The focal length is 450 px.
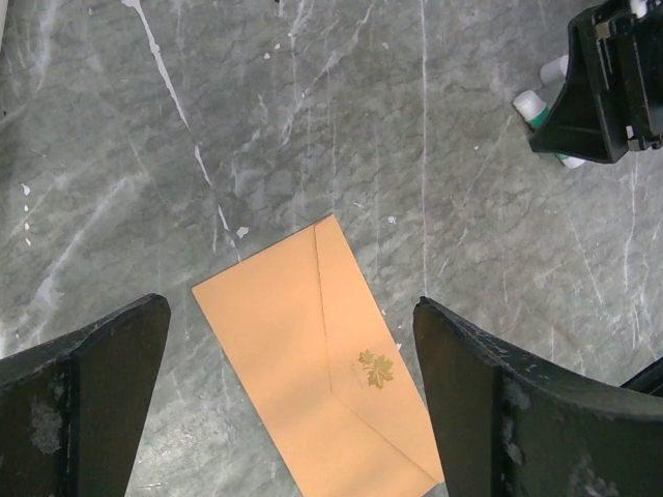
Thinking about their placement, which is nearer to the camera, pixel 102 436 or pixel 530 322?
pixel 102 436

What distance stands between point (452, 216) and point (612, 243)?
0.177m

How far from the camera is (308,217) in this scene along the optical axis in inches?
12.32

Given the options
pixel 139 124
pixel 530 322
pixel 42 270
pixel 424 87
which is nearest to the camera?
pixel 42 270

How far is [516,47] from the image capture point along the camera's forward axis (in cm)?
38.6

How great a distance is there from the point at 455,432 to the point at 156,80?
0.875 feet

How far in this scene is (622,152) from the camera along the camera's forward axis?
31.5cm

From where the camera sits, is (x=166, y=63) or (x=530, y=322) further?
(x=530, y=322)

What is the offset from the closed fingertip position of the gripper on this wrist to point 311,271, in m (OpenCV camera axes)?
(0.000, -0.002, 0.163)

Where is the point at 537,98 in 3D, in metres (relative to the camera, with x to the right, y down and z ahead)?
(0.172, -0.125, 0.383)

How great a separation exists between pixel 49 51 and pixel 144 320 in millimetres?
221

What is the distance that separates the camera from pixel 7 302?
24.4cm

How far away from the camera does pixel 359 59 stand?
0.331 meters

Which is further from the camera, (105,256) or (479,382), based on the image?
(105,256)

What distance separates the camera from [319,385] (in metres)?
0.311

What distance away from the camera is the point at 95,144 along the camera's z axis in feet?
0.865

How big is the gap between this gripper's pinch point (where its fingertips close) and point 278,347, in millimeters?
161

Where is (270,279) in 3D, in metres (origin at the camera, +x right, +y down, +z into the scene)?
(-0.041, 0.021, 0.301)

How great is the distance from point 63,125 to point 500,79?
331 mm

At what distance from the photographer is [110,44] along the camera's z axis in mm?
268

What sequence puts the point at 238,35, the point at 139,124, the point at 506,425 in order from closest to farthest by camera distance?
1. the point at 506,425
2. the point at 139,124
3. the point at 238,35

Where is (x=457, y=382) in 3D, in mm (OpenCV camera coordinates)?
(30, 32, 107)

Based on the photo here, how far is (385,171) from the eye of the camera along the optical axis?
33.7 centimetres

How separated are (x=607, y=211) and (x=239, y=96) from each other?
34.4cm

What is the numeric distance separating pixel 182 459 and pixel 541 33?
440 millimetres

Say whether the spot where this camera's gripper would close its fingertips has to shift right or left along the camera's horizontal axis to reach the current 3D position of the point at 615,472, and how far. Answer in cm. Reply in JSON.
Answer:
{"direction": "right", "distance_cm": 5.0}

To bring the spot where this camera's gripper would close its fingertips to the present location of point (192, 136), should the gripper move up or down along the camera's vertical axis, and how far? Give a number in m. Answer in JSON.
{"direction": "up", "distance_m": 0.091}
